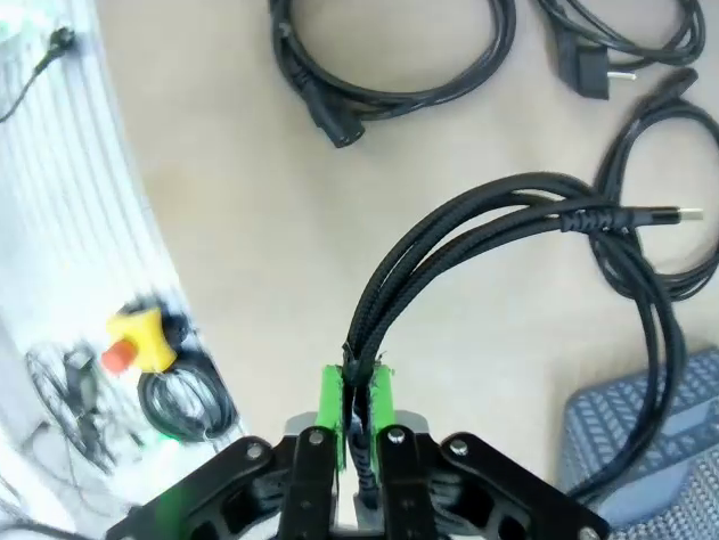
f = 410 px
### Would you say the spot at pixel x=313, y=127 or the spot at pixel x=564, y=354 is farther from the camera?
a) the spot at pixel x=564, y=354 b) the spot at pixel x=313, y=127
a)

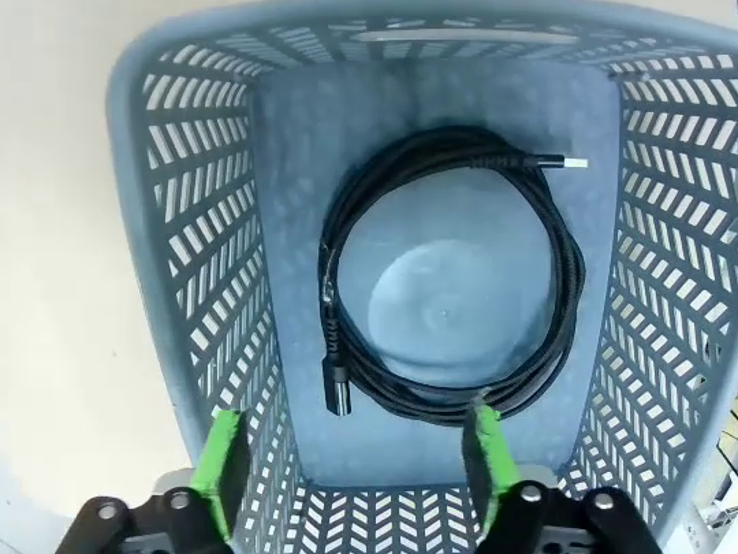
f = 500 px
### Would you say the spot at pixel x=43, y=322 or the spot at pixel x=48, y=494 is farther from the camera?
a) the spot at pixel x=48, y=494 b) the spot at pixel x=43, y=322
a)

